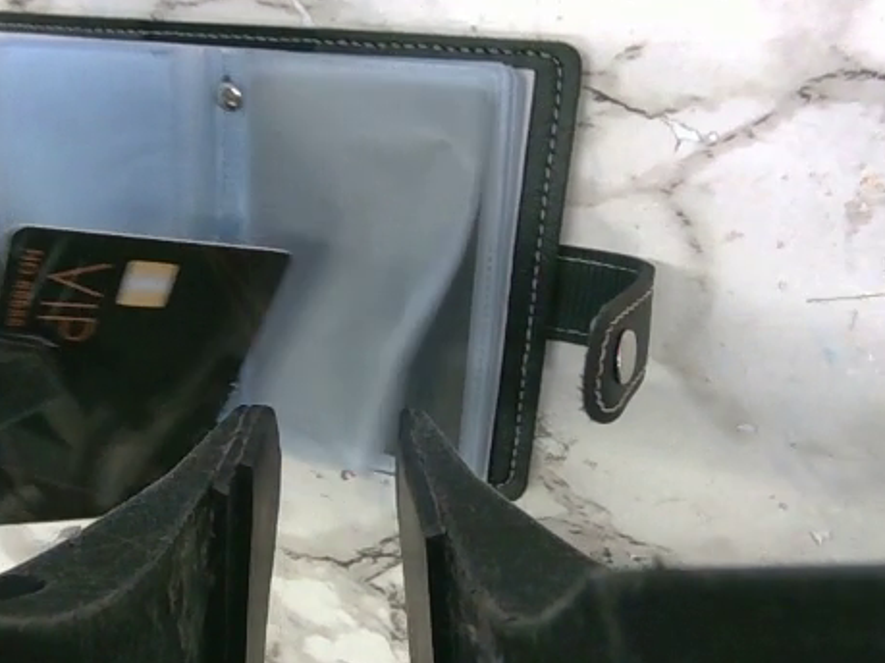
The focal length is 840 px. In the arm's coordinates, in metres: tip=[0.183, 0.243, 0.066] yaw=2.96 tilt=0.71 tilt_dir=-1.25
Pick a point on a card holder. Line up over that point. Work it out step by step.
Card holder: at (361, 151)
Spot straight below the gripper: (414, 358)
Offset right in the picture ≈ -0.011 m
Offset up in the picture ≈ 0.046 m
Picture right, in the arm's axes = (cos(yaw), sin(yaw)) = (cos(2.96), sin(2.96)) = (-0.984, 0.181)
Picture up, in the arm's axes = (-sin(yaw), cos(yaw)) = (-0.181, -0.984)
Move = offset right × picture right + offset up × picture up = -0.011 × (-0.984, 0.181) + 0.046 × (-0.181, -0.984) = (0.002, -0.047) m
Target = tip + move = (0.183, 0.243) + (0.002, -0.047) = (0.185, 0.196) m
Distance to move = √(0.002² + (-0.047)²) = 0.047 m
Lined up already (within 0.02 m)? 0.047 ≥ 0.02, so no
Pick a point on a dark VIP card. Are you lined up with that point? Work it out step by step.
Dark VIP card: at (145, 307)
Spot straight below the gripper: (414, 358)
Offset right in the picture ≈ -0.041 m
Offset up in the picture ≈ 0.018 m
Picture right, in the arm's axes = (cos(yaw), sin(yaw)) = (cos(2.96), sin(2.96)) = (-0.984, 0.181)
Picture up, in the arm's axes = (-sin(yaw), cos(yaw)) = (-0.181, -0.984)
Move = offset right × picture right + offset up × picture up = -0.041 × (-0.984, 0.181) + 0.018 × (-0.181, -0.984) = (0.037, -0.025) m
Target = tip + move = (0.183, 0.243) + (0.037, -0.025) = (0.220, 0.218) m
Distance to move = √(0.037² + (-0.025)²) = 0.045 m
Lined up (within 0.02 m)? 0.045 ≥ 0.02, so no
